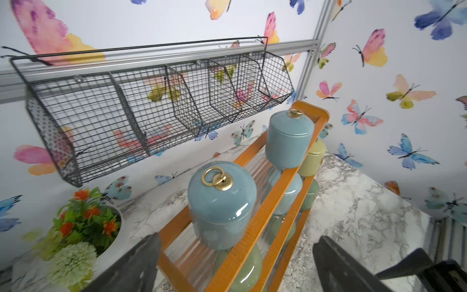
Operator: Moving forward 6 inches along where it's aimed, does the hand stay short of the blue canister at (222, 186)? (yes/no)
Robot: No
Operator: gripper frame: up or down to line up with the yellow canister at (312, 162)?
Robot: Down
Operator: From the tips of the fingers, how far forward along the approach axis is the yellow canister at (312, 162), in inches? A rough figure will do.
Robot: About 12 inches
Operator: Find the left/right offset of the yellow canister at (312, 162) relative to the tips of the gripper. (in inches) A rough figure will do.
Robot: 8 inches to the right
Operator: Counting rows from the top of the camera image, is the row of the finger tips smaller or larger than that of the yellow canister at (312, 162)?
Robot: Larger
